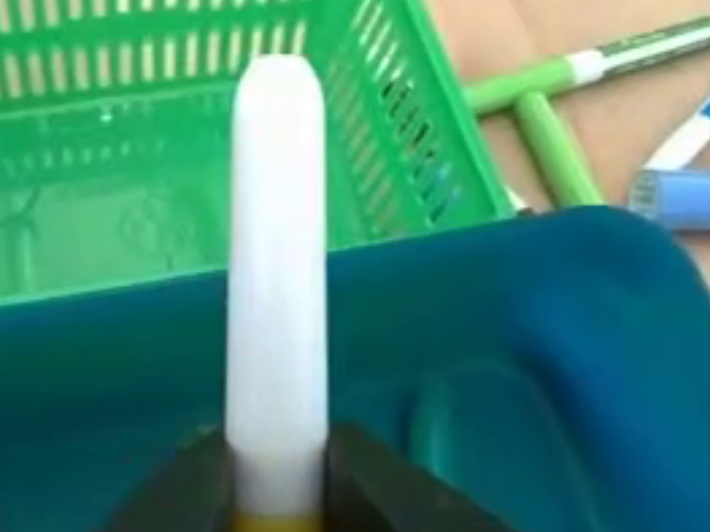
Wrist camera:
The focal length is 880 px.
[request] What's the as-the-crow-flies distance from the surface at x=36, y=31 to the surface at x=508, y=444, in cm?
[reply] I'd say 17.6 cm.
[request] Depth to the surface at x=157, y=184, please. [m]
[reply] I'd say 0.263 m.
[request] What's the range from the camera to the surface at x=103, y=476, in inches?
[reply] Looks like 8.5 in.
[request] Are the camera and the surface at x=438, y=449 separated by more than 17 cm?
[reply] yes
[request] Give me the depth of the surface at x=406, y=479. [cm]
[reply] It's 8.8 cm away.
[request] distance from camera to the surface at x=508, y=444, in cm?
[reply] It's 24.3 cm away.
